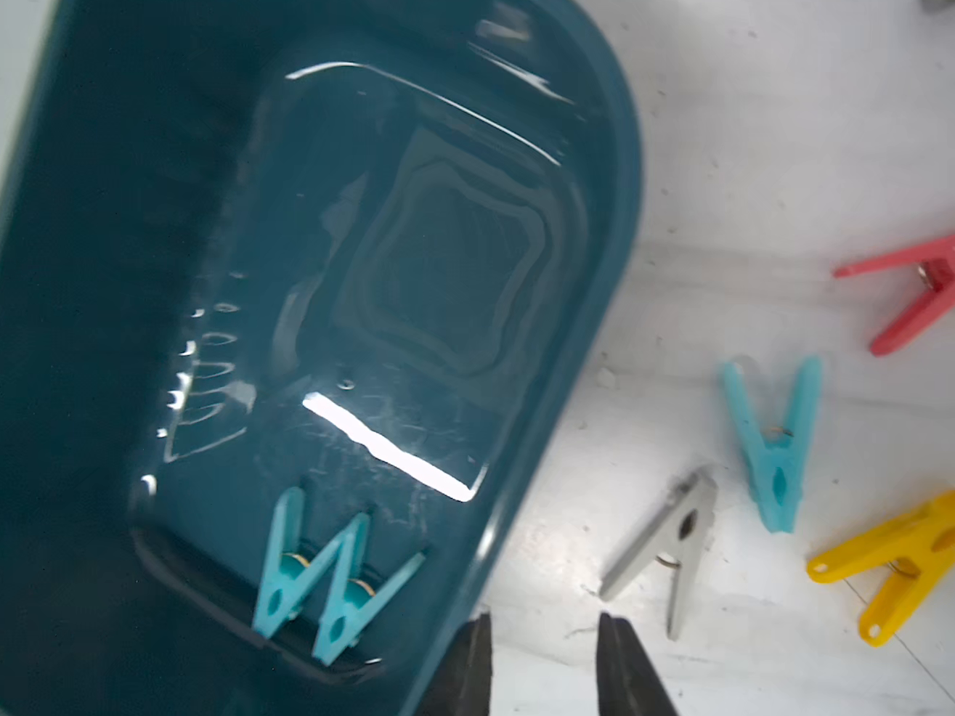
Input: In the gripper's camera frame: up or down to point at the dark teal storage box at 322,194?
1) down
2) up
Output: 2
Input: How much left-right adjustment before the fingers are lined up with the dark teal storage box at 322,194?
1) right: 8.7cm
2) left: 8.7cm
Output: 2
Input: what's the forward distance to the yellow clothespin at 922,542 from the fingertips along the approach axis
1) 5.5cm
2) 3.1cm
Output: 1
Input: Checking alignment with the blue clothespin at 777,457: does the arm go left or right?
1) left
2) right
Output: 2
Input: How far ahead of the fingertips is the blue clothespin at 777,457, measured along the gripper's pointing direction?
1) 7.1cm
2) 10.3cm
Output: 1
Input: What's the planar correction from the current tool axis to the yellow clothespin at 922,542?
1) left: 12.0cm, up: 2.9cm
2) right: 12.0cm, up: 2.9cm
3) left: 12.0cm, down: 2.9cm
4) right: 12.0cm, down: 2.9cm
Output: 4
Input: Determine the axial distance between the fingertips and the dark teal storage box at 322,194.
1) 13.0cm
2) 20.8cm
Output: 1
